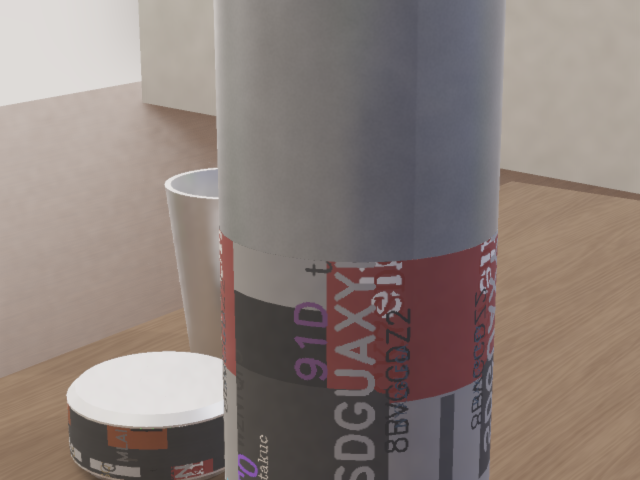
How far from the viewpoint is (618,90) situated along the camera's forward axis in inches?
167.02

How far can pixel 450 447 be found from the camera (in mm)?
393

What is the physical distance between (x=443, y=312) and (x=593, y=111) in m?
4.07

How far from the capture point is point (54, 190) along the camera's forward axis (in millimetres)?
4335

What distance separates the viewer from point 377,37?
0.35 metres

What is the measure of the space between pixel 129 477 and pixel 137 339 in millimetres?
194

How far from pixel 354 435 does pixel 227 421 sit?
5.1cm

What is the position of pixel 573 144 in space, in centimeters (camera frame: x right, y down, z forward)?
(86.5, -32.6, 440.5)

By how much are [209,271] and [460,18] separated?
0.35 meters

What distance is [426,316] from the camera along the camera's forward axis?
37.6cm

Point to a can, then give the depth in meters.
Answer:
(149, 417), 0.561 meters

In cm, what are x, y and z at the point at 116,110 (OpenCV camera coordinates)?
(-91.4, -58.2, 579.9)

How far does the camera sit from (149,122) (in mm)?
5516

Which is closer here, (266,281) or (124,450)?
(266,281)

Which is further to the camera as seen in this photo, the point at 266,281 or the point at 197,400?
the point at 197,400

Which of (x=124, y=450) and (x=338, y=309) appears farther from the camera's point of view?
(x=124, y=450)

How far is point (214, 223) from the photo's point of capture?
670 millimetres

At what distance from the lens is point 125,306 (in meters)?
3.17
